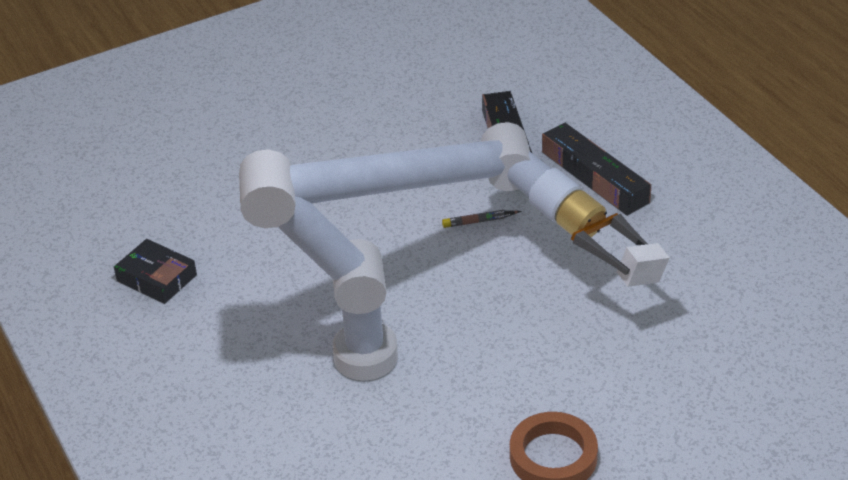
<question>Say the depth of the surface at <309, 244>. Use m. Tell me briefly.</question>
<answer>About 1.94 m from the camera.</answer>
<question>depth from camera for the box @ <596, 168>
Use m. Tell me briefly.</question>
<answer>Maybe 2.34 m.</answer>
<question>camera to the block @ <644, 264> distance pls
Use m. Tell me briefly.</question>
<answer>Somewhere near 2.04 m.</answer>
<question>Can you tell how far the marker @ <477, 218> is from the camera in m? Tell me briefly.</question>
<answer>Roughly 2.31 m.</answer>
<question>I need to know: is the surface at <539, 170> over 4.9 m from the camera? Return a boolean.</question>
<answer>false</answer>
